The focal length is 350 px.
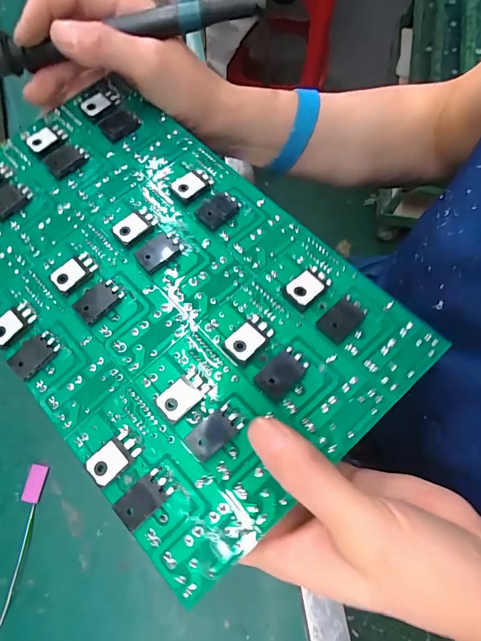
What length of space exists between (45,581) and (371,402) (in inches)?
9.27

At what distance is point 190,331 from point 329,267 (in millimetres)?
85

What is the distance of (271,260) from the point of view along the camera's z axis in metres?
0.204

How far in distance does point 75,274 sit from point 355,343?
15.5 centimetres

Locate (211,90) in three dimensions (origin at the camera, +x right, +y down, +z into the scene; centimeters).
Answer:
(-2.2, -15.2, 25.3)

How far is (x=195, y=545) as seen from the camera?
144mm

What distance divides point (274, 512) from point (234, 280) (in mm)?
118

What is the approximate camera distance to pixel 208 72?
0.253 meters

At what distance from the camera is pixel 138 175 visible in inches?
8.87

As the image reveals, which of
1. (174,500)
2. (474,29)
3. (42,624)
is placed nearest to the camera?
(174,500)

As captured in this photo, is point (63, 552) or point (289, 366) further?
point (63, 552)

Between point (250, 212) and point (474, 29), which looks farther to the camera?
point (474, 29)

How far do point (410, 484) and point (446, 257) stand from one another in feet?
0.396

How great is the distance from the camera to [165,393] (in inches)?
6.50

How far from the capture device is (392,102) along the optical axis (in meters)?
0.321

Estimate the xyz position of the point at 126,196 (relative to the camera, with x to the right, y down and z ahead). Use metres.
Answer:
(-0.071, -0.075, 0.218)

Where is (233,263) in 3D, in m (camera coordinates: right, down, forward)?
(-0.005, -0.031, 0.202)

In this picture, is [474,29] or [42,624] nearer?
[42,624]

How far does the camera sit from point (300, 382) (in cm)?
17.4

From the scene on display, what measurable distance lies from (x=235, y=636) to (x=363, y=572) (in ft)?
0.455

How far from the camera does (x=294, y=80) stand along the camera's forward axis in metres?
1.479

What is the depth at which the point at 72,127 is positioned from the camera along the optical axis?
24.1cm

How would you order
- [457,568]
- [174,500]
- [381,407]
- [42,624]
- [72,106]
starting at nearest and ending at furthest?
[457,568], [174,500], [381,407], [42,624], [72,106]
